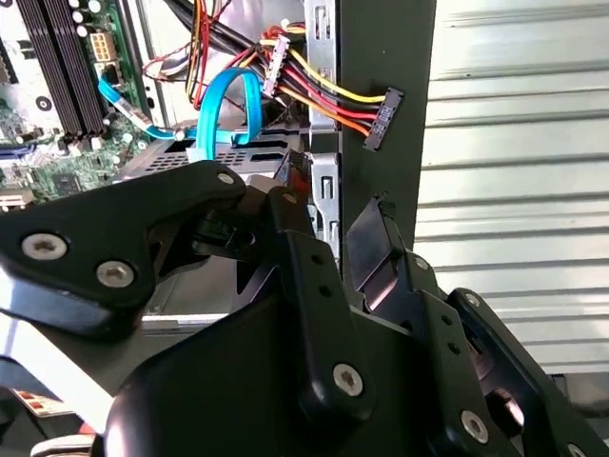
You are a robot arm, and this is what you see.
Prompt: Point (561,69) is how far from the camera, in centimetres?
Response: Approximately 31.0 centimetres.

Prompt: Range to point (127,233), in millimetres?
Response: Roughly 75 millimetres.

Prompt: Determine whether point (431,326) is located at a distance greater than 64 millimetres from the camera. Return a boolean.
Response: True

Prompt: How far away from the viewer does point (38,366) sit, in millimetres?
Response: It's roughly 62 millimetres from the lens.

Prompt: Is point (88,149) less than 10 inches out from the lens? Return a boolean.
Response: False

